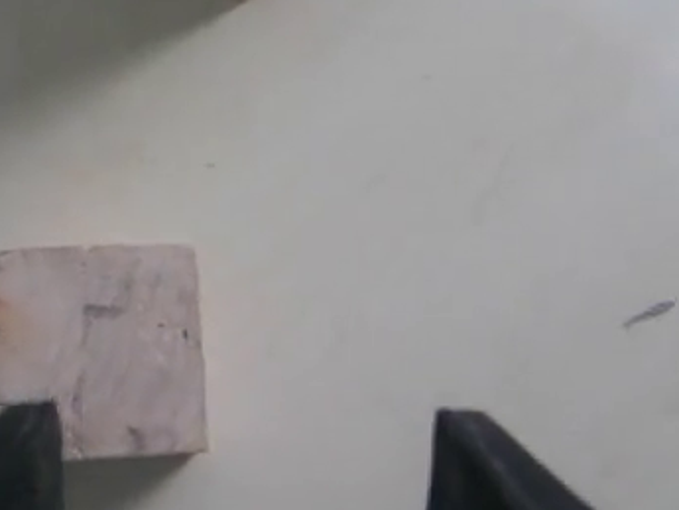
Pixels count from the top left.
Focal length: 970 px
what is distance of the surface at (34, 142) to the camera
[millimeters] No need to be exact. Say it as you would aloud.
two hundred twenty-two millimetres
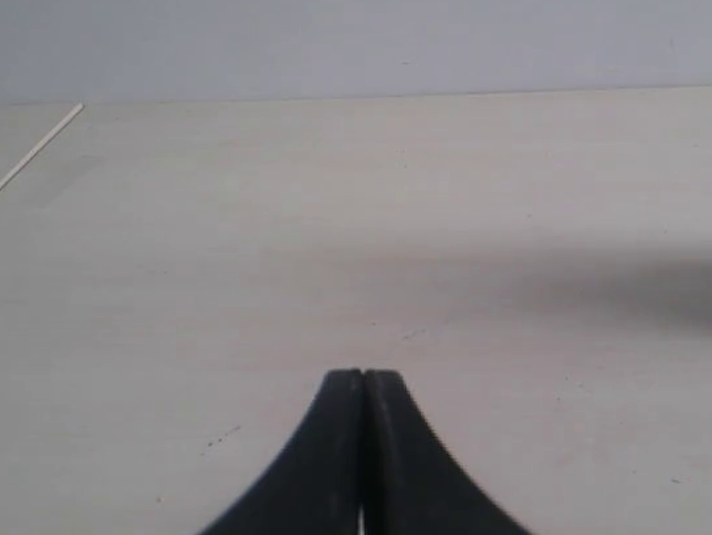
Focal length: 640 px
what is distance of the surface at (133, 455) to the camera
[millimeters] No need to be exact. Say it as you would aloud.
three hundred twenty-four millimetres
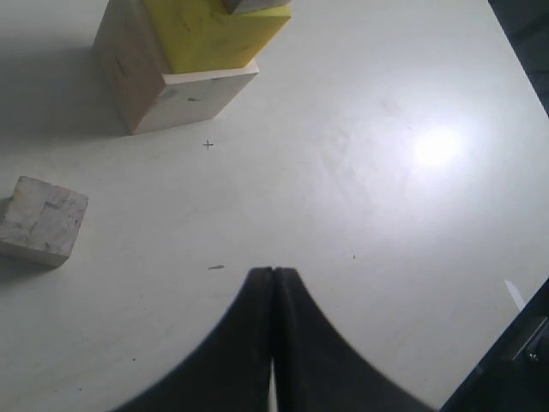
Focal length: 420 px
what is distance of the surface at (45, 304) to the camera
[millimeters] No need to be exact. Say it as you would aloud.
two hundred sixty-three millimetres
